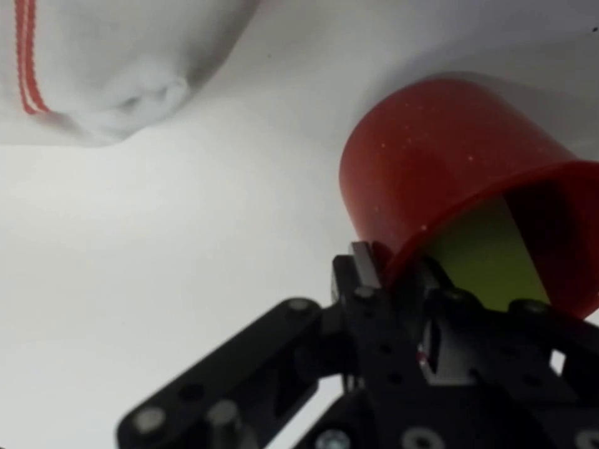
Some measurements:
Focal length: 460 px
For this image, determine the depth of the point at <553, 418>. 0.077 metres
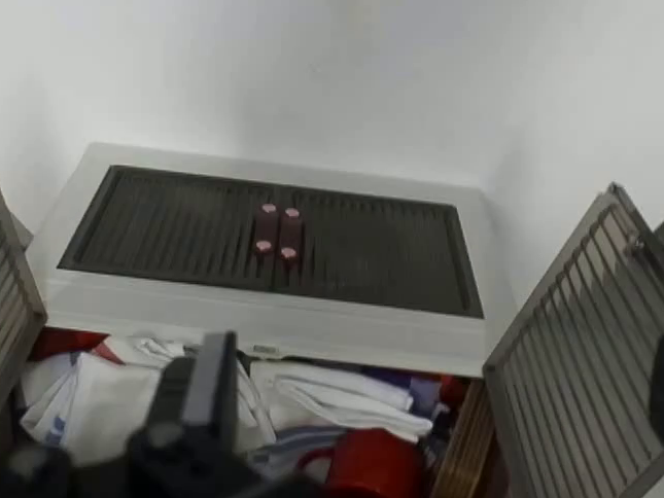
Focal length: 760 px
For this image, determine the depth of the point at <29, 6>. 0.843 metres
